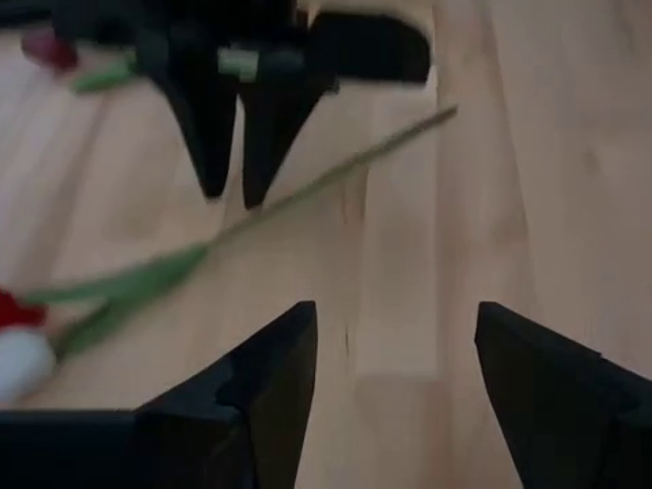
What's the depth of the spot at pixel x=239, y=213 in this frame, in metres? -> 0.291 m
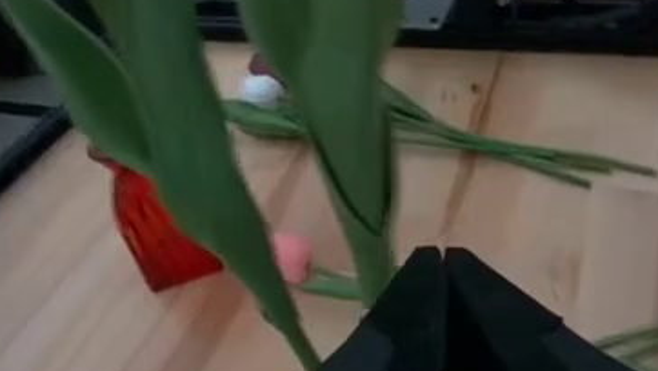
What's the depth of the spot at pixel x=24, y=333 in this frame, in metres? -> 0.421 m
